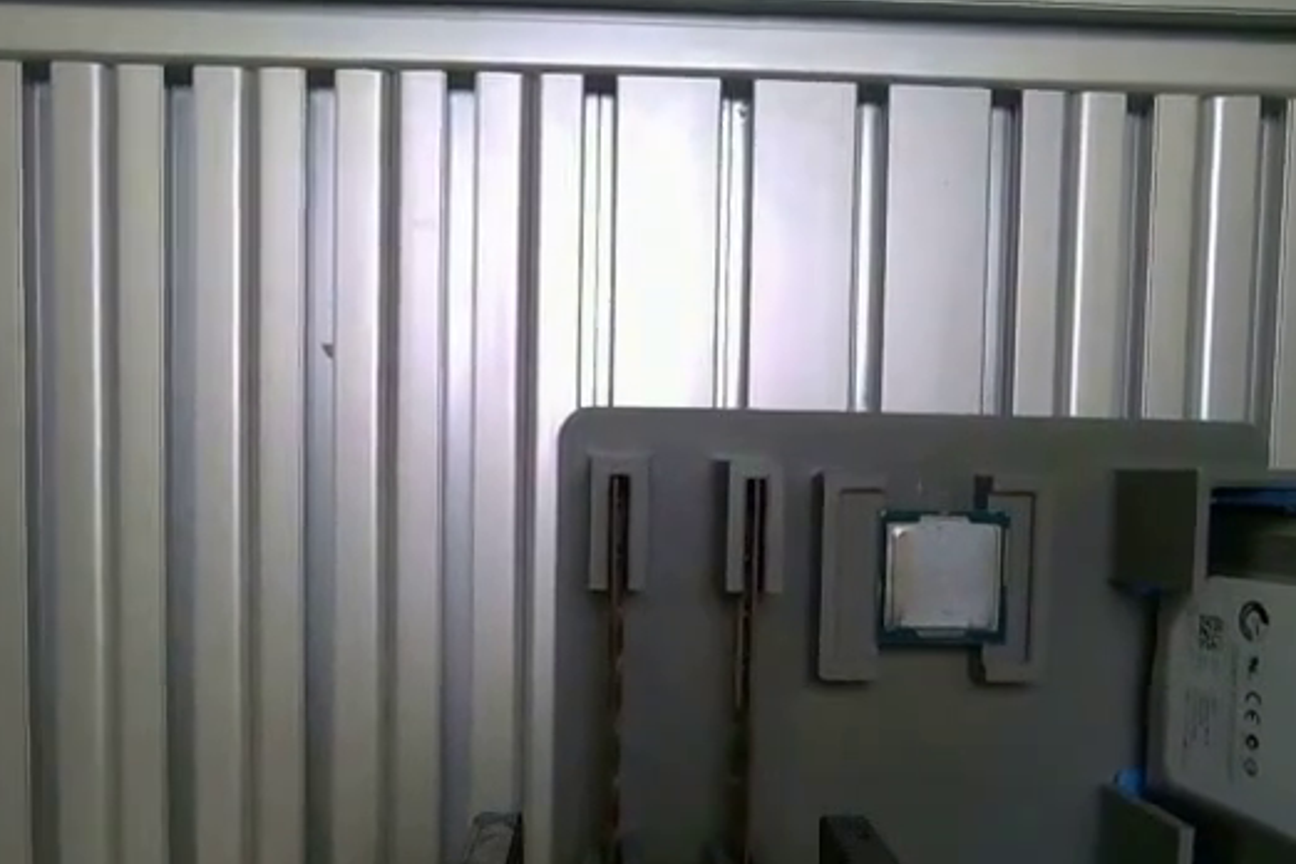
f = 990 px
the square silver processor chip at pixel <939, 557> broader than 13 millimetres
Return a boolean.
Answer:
True
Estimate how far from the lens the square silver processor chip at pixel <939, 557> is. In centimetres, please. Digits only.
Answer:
26.8
